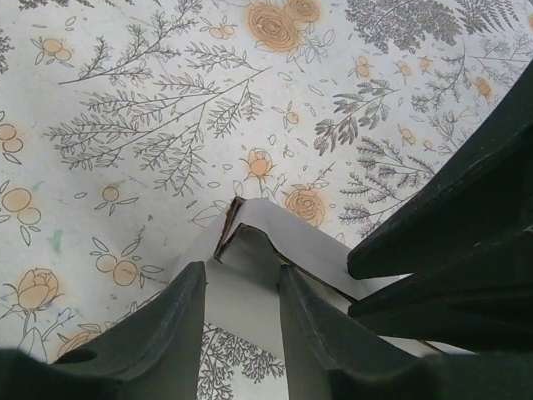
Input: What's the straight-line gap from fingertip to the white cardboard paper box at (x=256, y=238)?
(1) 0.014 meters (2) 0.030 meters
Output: 1
